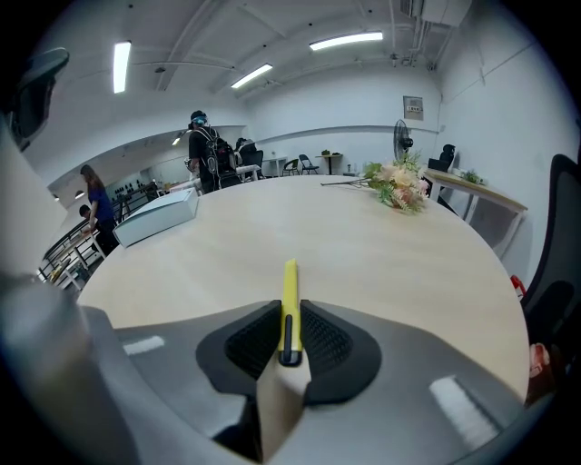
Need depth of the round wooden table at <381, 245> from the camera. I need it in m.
0.16 m
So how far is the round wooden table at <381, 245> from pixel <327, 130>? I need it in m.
4.52 m
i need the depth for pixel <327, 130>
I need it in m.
3.41 m
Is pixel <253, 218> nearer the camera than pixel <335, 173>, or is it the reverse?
Pixel <253, 218>
